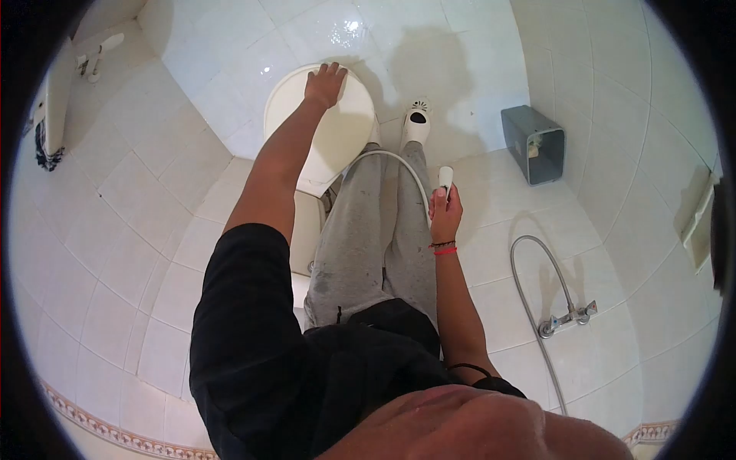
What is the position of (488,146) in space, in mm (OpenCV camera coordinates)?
(624, -466, 1065)

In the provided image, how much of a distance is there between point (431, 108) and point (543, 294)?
943 millimetres

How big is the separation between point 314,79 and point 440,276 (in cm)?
56.5

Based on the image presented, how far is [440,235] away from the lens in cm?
49.0

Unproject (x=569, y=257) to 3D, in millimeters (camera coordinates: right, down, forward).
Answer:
(745, 84, 643)

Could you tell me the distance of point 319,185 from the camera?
0.886 metres

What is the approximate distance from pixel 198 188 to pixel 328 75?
855 millimetres

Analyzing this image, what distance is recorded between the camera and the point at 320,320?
509 mm

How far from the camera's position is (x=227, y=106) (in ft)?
3.217

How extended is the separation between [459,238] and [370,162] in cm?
47.9

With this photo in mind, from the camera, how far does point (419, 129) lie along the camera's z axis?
3.362 feet

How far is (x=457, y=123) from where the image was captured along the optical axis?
40.59 inches

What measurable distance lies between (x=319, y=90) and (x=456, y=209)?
0.416 metres

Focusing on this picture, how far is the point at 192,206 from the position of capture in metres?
0.855

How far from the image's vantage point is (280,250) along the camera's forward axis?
0.259m

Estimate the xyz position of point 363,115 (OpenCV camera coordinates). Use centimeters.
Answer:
(-1.9, -36.7, 66.1)

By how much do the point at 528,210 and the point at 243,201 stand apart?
1.044 m

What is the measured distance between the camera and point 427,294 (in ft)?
1.916
